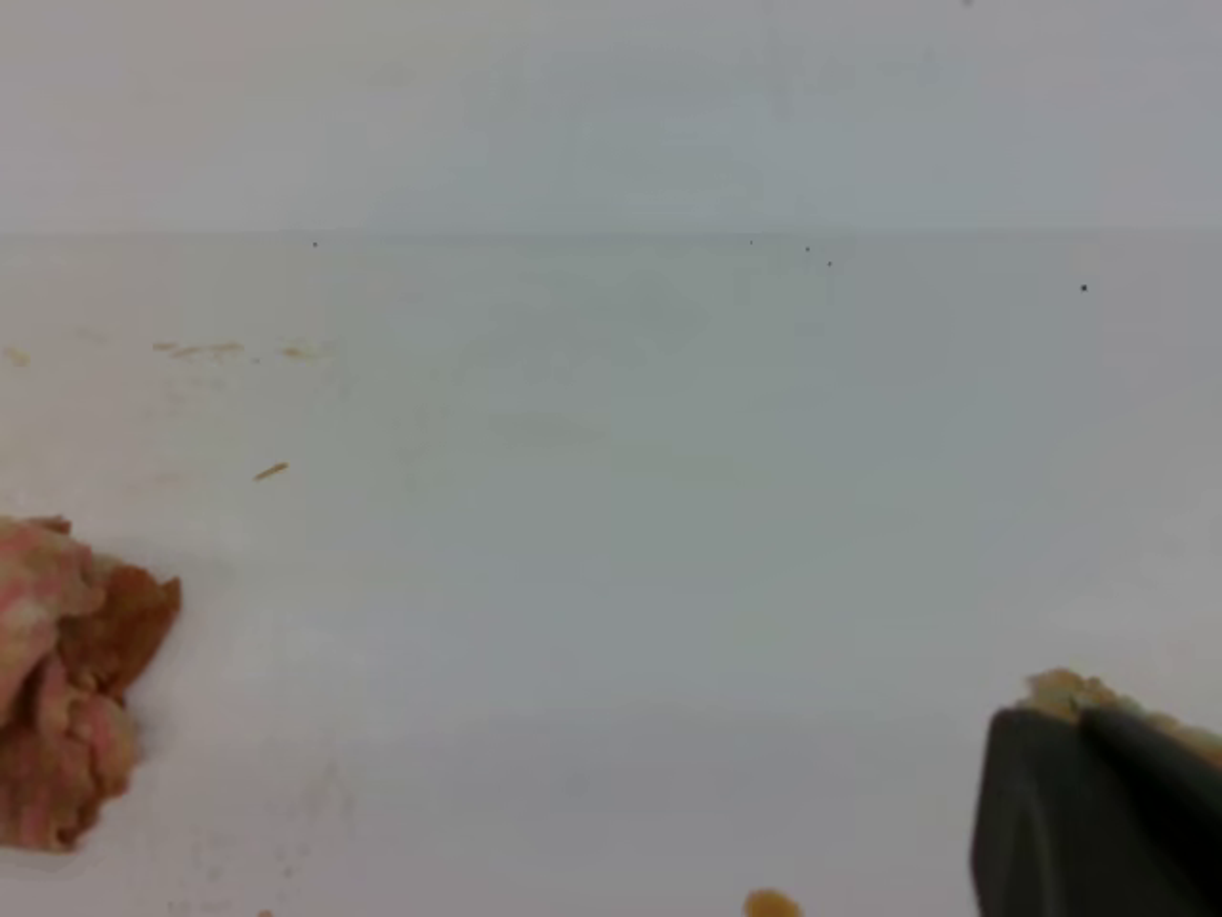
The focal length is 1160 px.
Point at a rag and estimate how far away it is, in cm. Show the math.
Location: (67, 698)
Endpoints: (91, 551), (91, 828)
Size in pixels = 828 - 551 = 277 px
Real size ≈ 7.7 cm
Distance from the camera = focal length × real size / size in pixels = 1160 × 7.7 / 277 = 32.2 cm
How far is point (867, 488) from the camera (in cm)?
43.8
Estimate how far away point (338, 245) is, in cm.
58.6
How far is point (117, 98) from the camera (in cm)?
55.2
